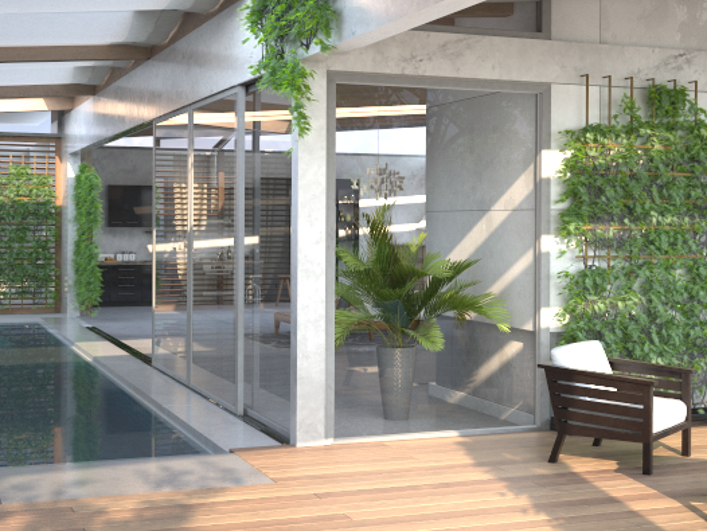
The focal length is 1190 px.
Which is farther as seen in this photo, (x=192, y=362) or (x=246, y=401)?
(x=192, y=362)

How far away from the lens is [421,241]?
8.75m

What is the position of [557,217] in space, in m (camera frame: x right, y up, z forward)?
(1.56, 0.37, 9.12)

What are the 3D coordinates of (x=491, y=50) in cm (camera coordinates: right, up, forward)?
(103, 161, 883)

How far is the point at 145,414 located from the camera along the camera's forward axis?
10355 millimetres

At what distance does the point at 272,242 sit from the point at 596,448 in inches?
114

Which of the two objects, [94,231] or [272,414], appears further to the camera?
[94,231]

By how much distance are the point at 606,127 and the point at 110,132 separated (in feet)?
28.3

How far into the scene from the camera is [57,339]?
1692 cm

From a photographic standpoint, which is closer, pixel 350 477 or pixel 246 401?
pixel 350 477

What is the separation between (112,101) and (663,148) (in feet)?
28.7

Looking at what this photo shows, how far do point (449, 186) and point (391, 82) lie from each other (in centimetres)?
89

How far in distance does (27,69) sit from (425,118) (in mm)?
8498

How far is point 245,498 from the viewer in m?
6.85

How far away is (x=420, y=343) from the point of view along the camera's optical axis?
877 cm

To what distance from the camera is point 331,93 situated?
842cm

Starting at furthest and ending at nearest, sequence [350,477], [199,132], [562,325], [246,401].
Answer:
[199,132]
[246,401]
[562,325]
[350,477]

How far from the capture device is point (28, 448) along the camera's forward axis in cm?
882

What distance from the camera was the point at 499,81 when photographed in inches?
350

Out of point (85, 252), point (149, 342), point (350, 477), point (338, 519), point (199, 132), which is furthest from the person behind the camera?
point (85, 252)

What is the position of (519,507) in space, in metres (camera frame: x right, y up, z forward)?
(0.92, -1.34, 6.63)

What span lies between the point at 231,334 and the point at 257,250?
86 cm

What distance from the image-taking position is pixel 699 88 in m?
9.50
